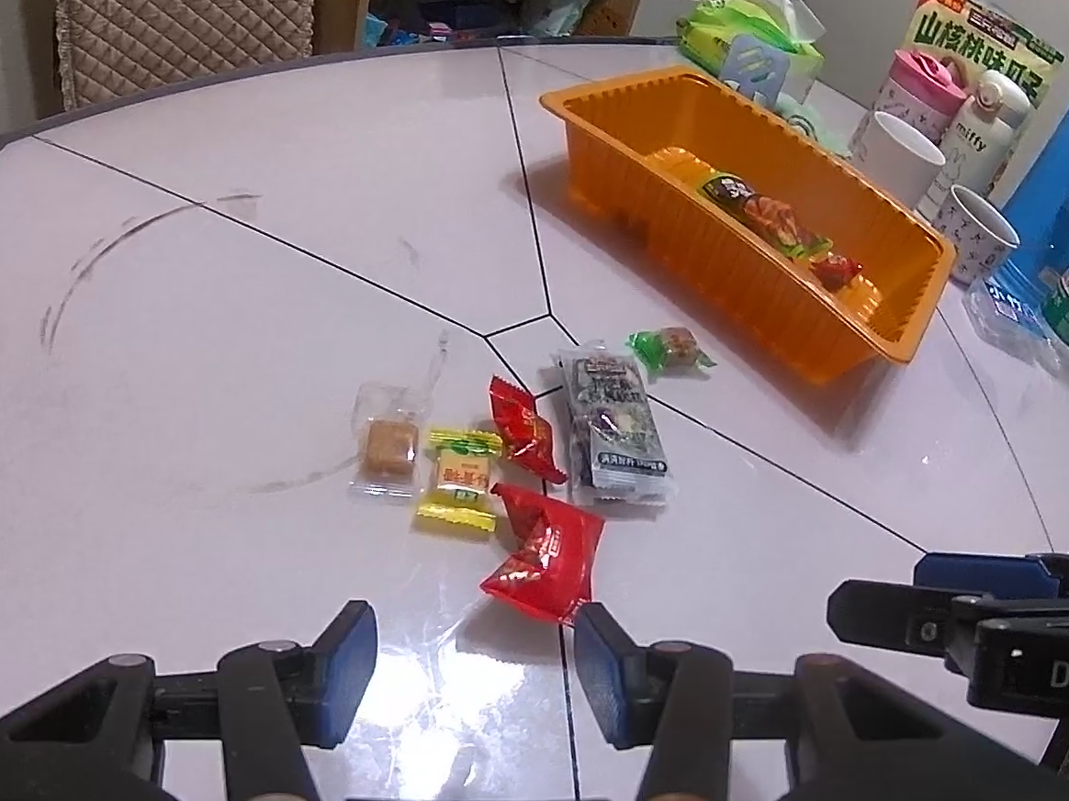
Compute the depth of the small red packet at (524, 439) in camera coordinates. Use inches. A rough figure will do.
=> 12 inches
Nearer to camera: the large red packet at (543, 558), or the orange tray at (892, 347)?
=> the large red packet
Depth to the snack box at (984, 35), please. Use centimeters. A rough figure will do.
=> 51 centimeters
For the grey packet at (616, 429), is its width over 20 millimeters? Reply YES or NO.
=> YES
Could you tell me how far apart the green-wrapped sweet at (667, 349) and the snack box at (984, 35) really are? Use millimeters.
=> 659 millimeters
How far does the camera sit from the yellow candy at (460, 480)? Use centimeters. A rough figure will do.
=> 29 centimeters
